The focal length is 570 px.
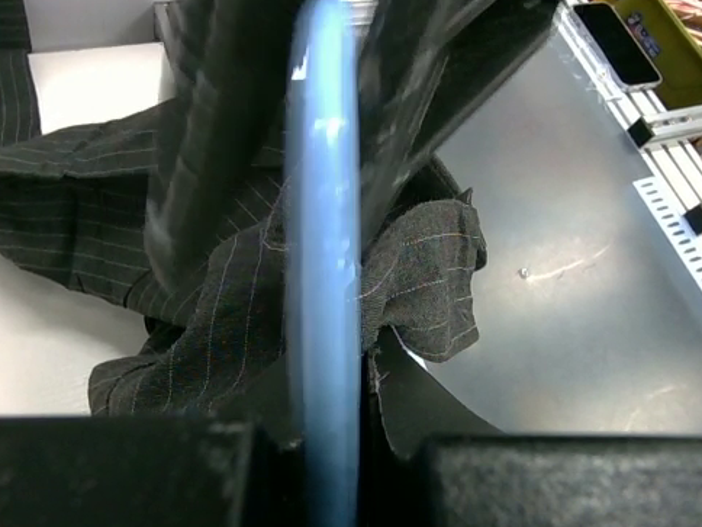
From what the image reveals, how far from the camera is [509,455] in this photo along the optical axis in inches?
1.31

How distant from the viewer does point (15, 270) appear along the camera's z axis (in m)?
0.45

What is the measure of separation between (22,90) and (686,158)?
29.41 inches

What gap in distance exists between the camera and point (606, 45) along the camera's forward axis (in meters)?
0.75

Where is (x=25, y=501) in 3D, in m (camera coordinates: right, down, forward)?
(-0.019, 0.014, 0.032)

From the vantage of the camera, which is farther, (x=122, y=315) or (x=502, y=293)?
(x=502, y=293)

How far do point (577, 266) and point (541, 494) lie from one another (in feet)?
1.96

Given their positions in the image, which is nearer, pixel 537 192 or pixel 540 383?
pixel 540 383

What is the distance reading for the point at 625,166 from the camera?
0.67 meters

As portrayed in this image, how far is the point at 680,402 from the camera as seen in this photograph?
0.54 metres

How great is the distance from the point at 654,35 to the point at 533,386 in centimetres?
112.9

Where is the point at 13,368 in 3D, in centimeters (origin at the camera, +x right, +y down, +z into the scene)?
(-25.0, 7.7, 41.6)

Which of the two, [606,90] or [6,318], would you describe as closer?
[6,318]

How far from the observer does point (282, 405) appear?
0.08 m

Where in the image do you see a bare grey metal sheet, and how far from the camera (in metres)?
(570, 333), 0.547 metres

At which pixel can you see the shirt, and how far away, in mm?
(63,188), 390 mm

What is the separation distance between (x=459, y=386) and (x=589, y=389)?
131mm

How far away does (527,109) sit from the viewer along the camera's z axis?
672 millimetres

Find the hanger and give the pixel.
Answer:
[321, 260]

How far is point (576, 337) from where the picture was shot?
1.794ft
